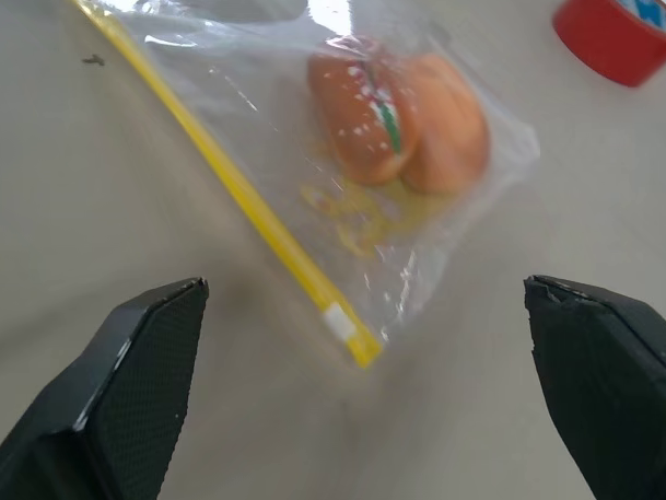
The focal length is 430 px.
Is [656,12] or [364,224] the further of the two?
[656,12]

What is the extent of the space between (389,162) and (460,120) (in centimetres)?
4.7

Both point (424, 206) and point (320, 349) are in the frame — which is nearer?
point (320, 349)

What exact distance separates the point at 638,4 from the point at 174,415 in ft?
1.722

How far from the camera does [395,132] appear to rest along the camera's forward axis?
196 millimetres

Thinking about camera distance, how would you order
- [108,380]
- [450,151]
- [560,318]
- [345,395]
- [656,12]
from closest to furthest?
[108,380]
[560,318]
[345,395]
[450,151]
[656,12]

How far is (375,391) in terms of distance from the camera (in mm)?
153

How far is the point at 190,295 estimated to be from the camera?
0.092 meters

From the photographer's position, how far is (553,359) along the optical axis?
0.085m

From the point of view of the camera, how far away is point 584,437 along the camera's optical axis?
0.242ft

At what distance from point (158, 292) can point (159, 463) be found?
3.1 cm

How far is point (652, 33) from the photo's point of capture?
377 mm

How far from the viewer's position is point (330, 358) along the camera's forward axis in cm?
15.5

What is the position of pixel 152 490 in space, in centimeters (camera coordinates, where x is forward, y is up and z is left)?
(6.9, -3.9, 2.9)

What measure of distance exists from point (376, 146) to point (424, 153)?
2.7cm

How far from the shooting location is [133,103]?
0.185 metres

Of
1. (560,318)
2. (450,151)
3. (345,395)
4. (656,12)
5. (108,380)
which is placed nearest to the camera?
(108,380)

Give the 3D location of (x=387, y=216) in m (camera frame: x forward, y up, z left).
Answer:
(0.213, 0.017, -0.027)

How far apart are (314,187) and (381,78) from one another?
6.0 centimetres

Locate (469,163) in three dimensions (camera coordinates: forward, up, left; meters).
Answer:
(0.217, 0.044, -0.069)

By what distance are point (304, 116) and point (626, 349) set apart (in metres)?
0.190

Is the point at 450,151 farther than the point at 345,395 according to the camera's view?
Yes

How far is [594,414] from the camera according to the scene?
7.1 centimetres
